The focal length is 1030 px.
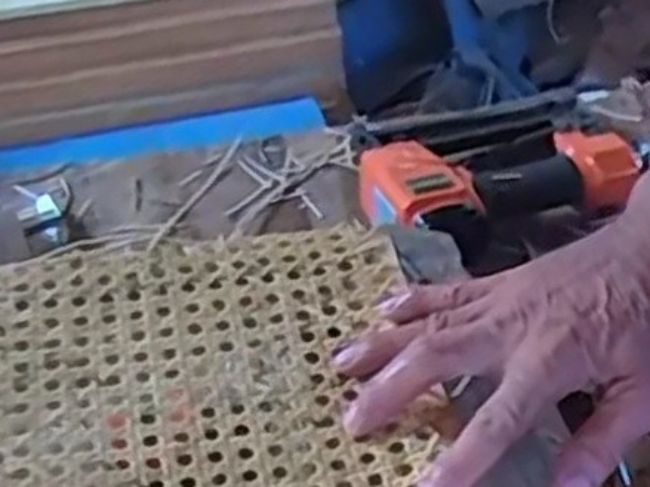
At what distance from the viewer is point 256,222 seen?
789mm

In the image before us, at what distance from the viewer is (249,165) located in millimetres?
842

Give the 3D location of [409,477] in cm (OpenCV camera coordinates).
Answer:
(3.9, 10.7, 46.3)

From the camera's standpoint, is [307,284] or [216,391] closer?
[216,391]

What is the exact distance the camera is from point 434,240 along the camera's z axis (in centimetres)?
64.9

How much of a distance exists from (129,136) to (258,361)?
148.0cm

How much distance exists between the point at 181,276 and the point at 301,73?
1.637 meters

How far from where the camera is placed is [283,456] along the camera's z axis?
1.568 feet

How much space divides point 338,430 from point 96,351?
0.125 m

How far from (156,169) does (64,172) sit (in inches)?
2.71

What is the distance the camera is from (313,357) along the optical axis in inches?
20.63

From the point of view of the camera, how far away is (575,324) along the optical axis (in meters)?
0.457

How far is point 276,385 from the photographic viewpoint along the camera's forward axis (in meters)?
0.511

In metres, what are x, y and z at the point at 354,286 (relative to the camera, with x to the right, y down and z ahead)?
(0.016, 0.024, 0.555)

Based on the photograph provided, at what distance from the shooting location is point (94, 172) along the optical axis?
0.822 m

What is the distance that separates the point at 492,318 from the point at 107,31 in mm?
1528

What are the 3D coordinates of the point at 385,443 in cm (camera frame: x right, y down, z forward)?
(2.9, 9.5, 48.2)

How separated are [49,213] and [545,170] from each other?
1.192 feet

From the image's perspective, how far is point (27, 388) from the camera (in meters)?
0.493
